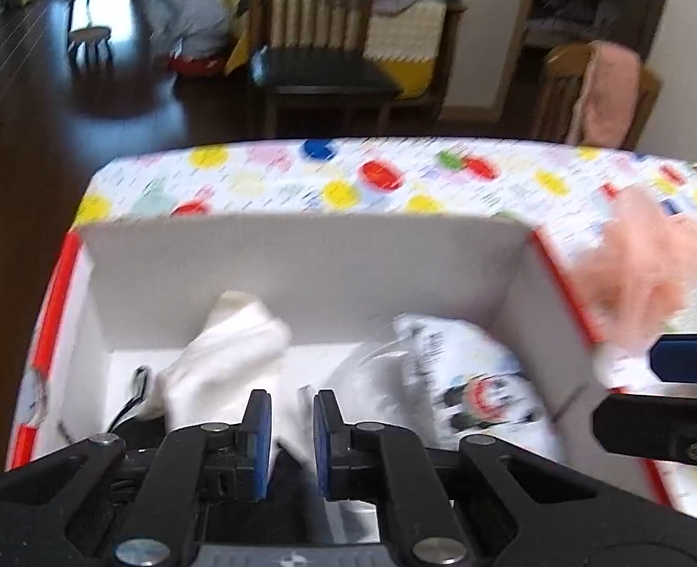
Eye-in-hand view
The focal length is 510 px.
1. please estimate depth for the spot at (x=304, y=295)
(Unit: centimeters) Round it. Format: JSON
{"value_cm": 32}
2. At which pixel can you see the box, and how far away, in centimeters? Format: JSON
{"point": [297, 250], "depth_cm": 29}
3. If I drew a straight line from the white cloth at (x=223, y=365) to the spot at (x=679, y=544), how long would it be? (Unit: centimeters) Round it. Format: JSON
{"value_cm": 22}
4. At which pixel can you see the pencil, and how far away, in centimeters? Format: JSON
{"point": null, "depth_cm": null}
